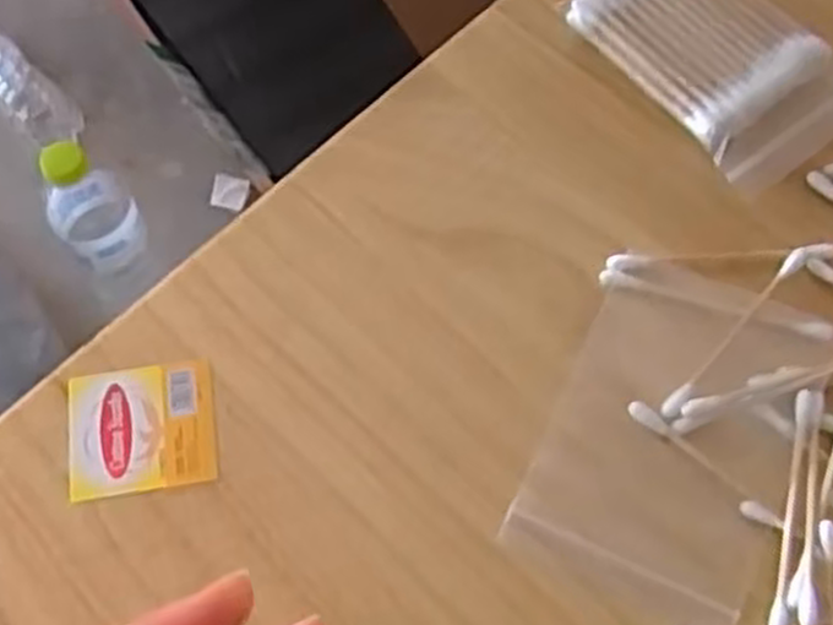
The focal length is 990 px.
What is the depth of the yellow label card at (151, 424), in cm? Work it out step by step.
Endpoints: (68, 432), (216, 432)
True size ~ 4.4 cm
Apparent size = 216 - 68 = 148 px
Distance from the camera = focal length * true size / apparent size = 990 * 4.4 / 148 = 29.4 cm
